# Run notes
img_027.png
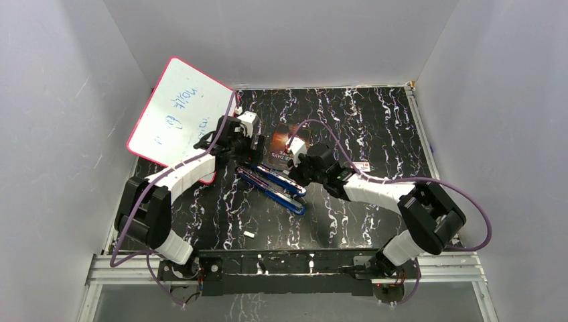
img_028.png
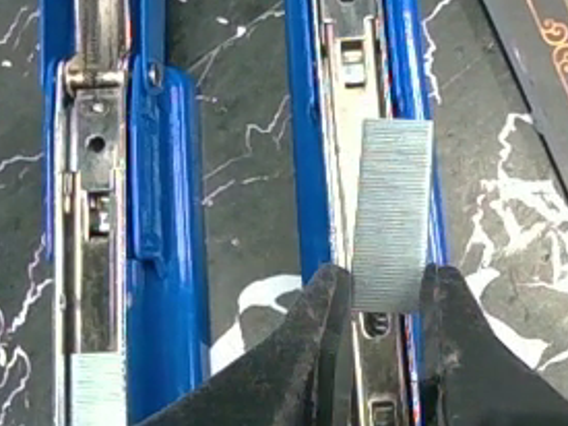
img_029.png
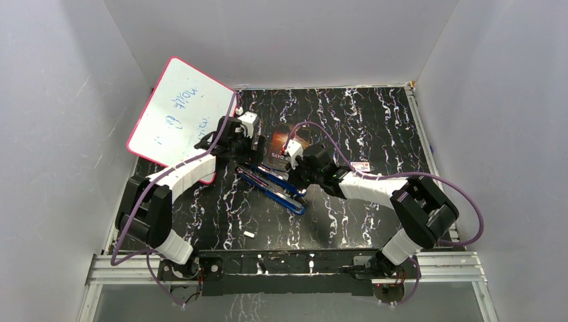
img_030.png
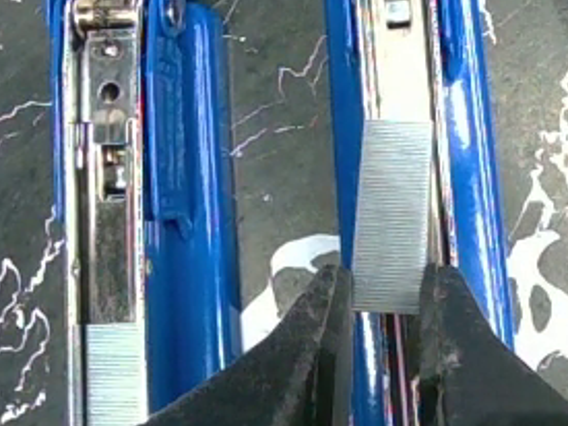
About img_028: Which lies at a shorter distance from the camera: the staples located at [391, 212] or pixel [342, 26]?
staples located at [391, 212]

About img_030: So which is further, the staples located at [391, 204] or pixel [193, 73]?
pixel [193, 73]

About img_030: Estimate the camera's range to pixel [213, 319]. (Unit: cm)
19.4

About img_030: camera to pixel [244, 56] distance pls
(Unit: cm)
20.3

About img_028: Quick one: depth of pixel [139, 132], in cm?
20.3

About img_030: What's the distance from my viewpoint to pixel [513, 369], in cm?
9.4

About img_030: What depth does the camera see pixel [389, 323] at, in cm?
14.7

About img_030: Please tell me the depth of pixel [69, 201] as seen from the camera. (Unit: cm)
18.2

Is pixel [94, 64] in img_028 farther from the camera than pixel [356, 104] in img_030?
yes

